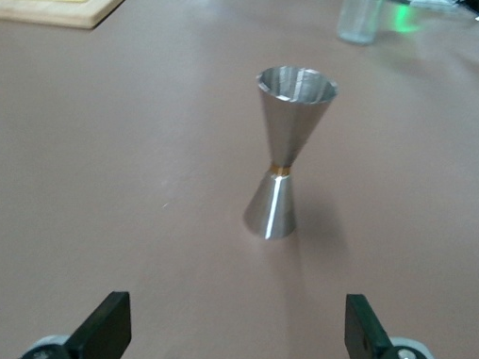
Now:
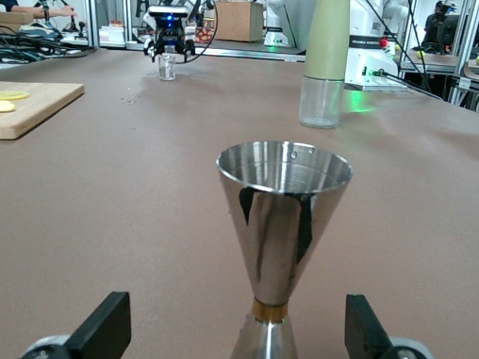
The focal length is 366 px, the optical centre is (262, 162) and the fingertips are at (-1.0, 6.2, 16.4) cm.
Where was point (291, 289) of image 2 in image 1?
[293, 158]
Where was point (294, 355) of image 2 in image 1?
[292, 204]
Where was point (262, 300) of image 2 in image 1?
[275, 163]
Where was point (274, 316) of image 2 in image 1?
[282, 171]
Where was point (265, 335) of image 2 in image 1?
[274, 183]
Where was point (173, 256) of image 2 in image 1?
[215, 135]
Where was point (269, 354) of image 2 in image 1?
[276, 195]
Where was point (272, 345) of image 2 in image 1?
[278, 190]
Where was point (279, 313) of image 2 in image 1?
[285, 170]
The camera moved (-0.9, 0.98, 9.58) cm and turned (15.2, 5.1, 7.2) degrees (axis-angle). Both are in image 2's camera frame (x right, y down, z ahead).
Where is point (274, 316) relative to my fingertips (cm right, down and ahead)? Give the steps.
In image 1: (282, 171)
Lens distortion: small
With the camera's turn undone = (282, 171) rotated by (-15.2, -5.1, -7.2) degrees = (257, 270)
Shift in y = 270 - 316 = -46 px
Pixels from centre = 270 - 162 = 108 px
Depth = (focal length * move down - pixels from centre * move ahead) / shift = (366 * 0.98 - 108 * 9.58) / (-46) = (358.68 - 1034.64) / (-46) = -675.96 / (-46) = 14.7 cm
Right of the camera = (x - centre x) * depth / focal length = (274 - 262) * 14.7 / 366 = 0.5 cm
Down from the camera = (y - centre y) * depth / focal length = (316 - 162) * 14.7 / 366 = 6.2 cm
From the fingertips = (right, down, depth) - fingertips = (0.5, 6.2, 14.7) - (-1.0, 6.2, 16.4) = (1.5, 0.0, -1.7) cm
Between the fingers? yes
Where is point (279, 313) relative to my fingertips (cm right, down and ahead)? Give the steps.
In image 1: (285, 170)
Lens distortion: small
With the camera's turn undone = (285, 170) rotated by (-15.2, -5.1, -7.2) degrees = (260, 269)
Shift in y = 269 - 313 = -44 px
Pixels from centre = 269 - 162 = 107 px
Depth = (focal length * move down - pixels from centre * move ahead) / shift = (366 * 0.98 - 107 * 9.58) / (-44) = (358.68 - 1025.06) / (-44) = -666.38 / (-44) = 15.1 cm
Right of the camera = (x - centre x) * depth / focal length = (279 - 262) * 15.1 / 366 = 0.7 cm
Down from the camera = (y - centre y) * depth / focal length = (313 - 162) * 15.1 / 366 = 6.2 cm
From the fingertips = (right, down, depth) - fingertips = (0.7, 6.2, 15.1) - (-1.0, 6.2, 16.4) = (1.7, 0.0, -1.3) cm
Between the fingers? yes
